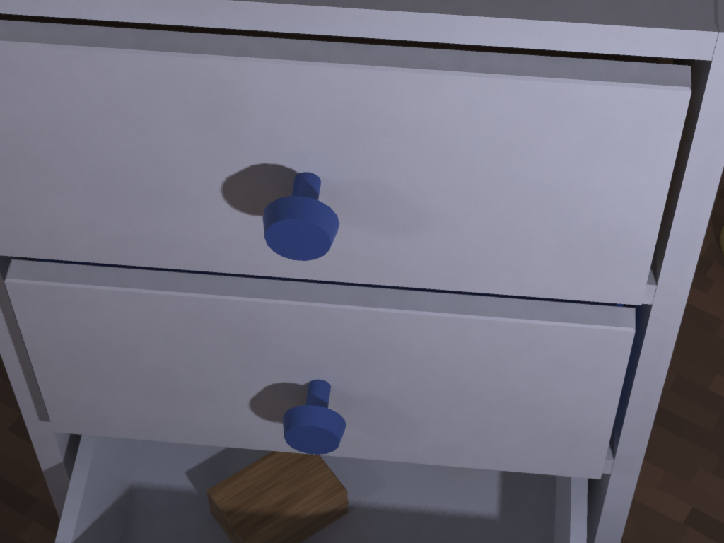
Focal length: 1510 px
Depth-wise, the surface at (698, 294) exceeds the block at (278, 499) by 13.5 cm.
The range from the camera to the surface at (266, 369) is 66.0 cm.
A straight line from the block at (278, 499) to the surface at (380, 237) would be 28.7 cm long.
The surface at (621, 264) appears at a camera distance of 57.5 cm.
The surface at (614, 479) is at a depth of 72.6 cm.
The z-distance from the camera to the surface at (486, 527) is 84.3 cm.
